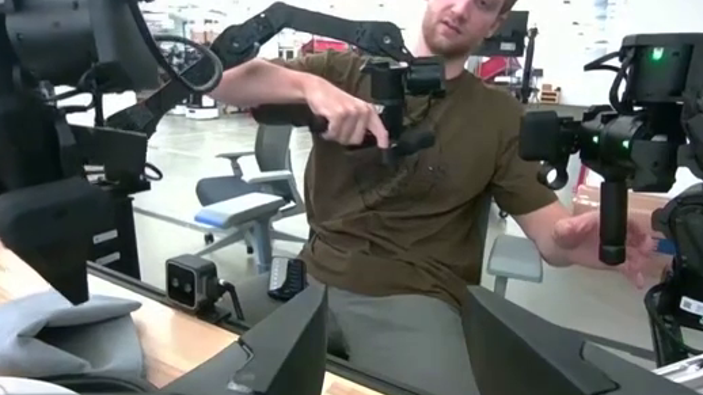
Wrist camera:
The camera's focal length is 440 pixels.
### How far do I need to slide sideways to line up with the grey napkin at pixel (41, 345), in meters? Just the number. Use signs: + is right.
-0.243

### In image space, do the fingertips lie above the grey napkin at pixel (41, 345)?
yes

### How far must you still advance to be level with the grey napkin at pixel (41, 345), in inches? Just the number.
6.8

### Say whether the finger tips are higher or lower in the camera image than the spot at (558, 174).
lower

